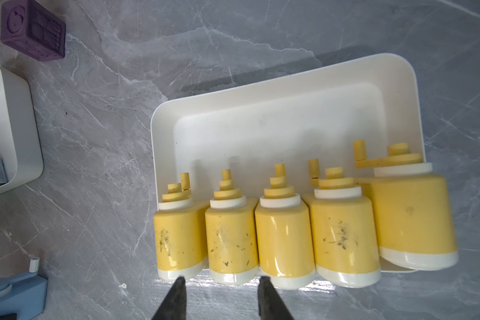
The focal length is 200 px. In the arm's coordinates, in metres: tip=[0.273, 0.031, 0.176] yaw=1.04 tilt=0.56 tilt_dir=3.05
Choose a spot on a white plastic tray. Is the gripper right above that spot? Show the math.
White plastic tray: pixel (296, 118)
Spot straight below the gripper: (249, 237)
Gap right in the picture ≈ 0.046 m
Gap up in the picture ≈ 0.116 m
Picture right, in the arm's axes = (cos(yaw), sin(yaw)) = (cos(1.04), sin(1.04)) = (0.506, 0.862)
Picture up, in the arm's axes = (-sin(yaw), cos(yaw)) = (-0.862, 0.506)
Move = gap right × picture right + gap up × picture up = 0.046 × (0.506, 0.862) + 0.116 × (-0.862, 0.506) = (-0.077, 0.098) m
New position = tip + move = (0.273, 0.031) + (-0.077, 0.098) = (0.196, 0.129) m
Distance to move = √((-0.077)² + 0.098²) = 0.125 m
Lined up (within 0.02 m)? 0.125 ≥ 0.02, so no
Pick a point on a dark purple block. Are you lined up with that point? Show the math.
Dark purple block: pixel (31, 29)
Spot straight below the gripper: (249, 237)
Gap right in the picture ≈ -0.328 m
Gap up in the picture ≈ 0.250 m
Picture right, in the arm's axes = (cos(yaw), sin(yaw)) = (cos(1.04), sin(1.04)) = (0.506, 0.862)
Picture up, in the arm's axes = (-sin(yaw), cos(yaw)) = (-0.862, 0.506)
Move = gap right × picture right + gap up × picture up = -0.328 × (0.506, 0.862) + 0.250 × (-0.862, 0.506) = (-0.381, -0.156) m
New position = tip + move = (0.273, 0.031) + (-0.381, -0.156) = (-0.108, -0.125) m
Distance to move = √((-0.381)² + (-0.156)²) = 0.412 m
Lined up (within 0.02 m)? 0.412 ≥ 0.02, so no
